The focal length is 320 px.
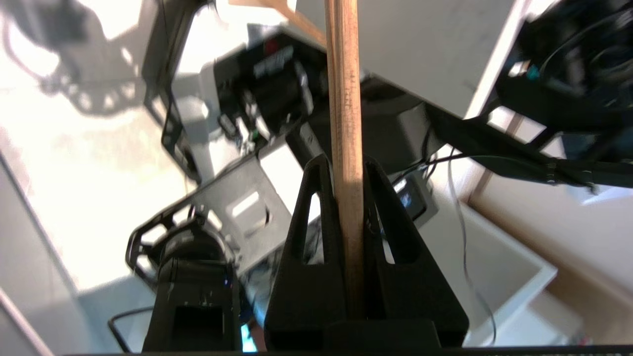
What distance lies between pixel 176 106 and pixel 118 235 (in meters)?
0.587

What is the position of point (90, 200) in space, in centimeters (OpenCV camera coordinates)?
(-64.5, 5.3, 91.3)

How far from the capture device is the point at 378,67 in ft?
0.939

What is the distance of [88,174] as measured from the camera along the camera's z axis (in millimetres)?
877

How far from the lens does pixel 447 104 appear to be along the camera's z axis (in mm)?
243

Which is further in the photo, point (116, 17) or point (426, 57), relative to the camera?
point (116, 17)

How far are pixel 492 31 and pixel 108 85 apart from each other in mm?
882

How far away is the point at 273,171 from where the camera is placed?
0.502 metres

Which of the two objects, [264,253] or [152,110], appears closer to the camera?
[264,253]

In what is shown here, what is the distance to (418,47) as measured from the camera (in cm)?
25.3

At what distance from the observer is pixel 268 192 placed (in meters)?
0.503

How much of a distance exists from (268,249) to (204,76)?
38.0 cm

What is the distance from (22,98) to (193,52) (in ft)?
1.520

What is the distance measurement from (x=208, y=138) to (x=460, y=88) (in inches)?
23.64

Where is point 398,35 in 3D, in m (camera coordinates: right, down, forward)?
(0.069, -0.121, 0.265)

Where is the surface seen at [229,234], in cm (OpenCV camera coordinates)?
(-13.2, 8.0, 49.0)

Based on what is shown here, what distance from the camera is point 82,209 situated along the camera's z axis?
35.98 inches

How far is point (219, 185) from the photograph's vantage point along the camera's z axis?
1.581 ft

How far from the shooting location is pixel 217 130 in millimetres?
723

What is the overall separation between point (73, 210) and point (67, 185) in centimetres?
8.2

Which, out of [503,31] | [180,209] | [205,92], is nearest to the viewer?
[503,31]

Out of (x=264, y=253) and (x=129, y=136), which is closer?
(x=264, y=253)

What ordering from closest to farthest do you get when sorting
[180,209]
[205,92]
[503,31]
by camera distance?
1. [503,31]
2. [180,209]
3. [205,92]
